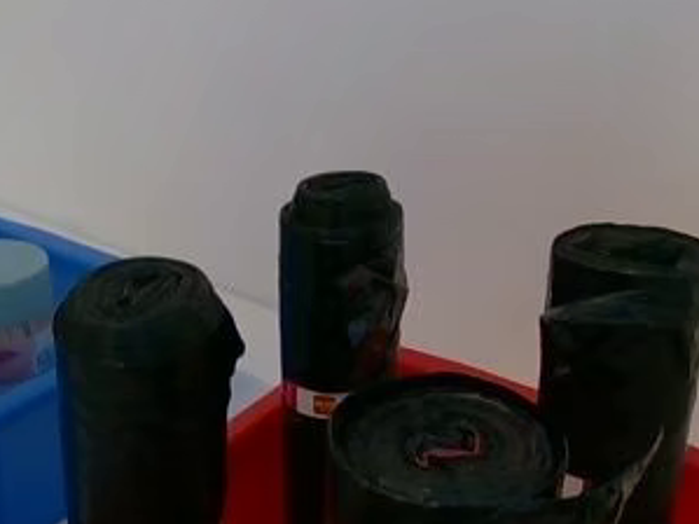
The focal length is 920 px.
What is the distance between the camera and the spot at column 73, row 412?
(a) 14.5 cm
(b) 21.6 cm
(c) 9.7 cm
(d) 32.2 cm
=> b
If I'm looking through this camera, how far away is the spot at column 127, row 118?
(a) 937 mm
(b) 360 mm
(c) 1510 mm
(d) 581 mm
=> d
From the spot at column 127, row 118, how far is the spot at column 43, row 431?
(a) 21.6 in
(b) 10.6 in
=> b
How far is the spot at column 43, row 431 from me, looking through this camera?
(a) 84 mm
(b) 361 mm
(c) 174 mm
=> b
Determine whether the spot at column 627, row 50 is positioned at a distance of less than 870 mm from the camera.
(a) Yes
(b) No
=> a
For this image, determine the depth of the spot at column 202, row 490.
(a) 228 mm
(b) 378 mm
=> a
